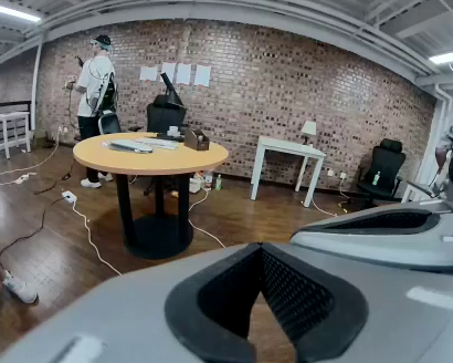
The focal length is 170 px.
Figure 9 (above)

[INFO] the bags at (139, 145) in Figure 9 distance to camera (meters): 0.89
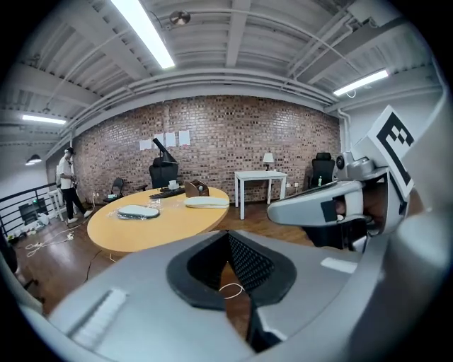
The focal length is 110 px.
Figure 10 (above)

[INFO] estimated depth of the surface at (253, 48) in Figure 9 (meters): 1.92
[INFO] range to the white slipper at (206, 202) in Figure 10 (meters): 0.61
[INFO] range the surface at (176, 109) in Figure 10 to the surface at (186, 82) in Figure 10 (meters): 0.59
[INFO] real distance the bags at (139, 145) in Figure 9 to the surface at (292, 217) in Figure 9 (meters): 1.70
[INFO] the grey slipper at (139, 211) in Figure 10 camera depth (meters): 0.47
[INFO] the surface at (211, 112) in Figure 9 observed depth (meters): 2.35
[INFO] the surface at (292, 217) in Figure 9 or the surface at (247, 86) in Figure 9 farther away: surface at (247, 86) in Figure 9
